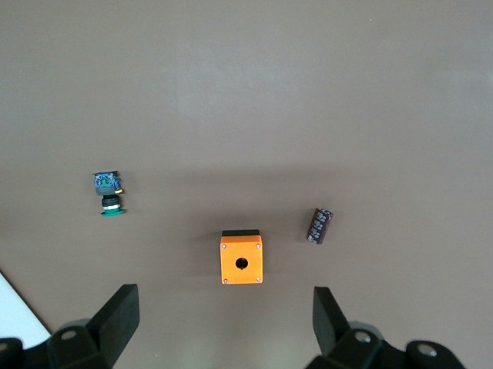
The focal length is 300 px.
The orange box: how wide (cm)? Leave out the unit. 7.2
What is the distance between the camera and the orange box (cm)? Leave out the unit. 53.4
